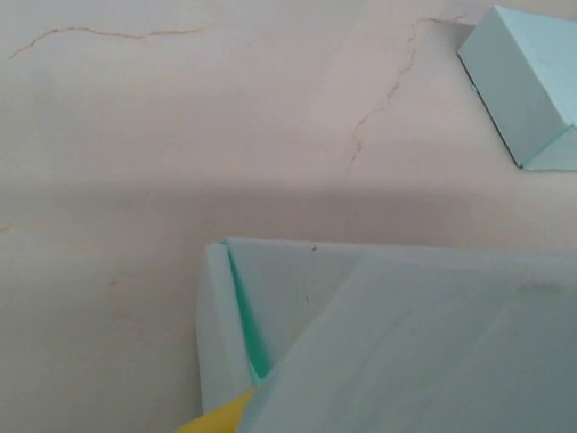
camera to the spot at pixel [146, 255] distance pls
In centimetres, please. 17.7 cm
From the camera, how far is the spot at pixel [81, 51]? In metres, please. 0.215 m
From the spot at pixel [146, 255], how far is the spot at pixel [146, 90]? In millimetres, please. 85 mm
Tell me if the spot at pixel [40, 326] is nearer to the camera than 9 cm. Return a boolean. False
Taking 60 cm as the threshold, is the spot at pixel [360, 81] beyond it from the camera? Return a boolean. False
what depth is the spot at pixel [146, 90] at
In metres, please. 0.217 m
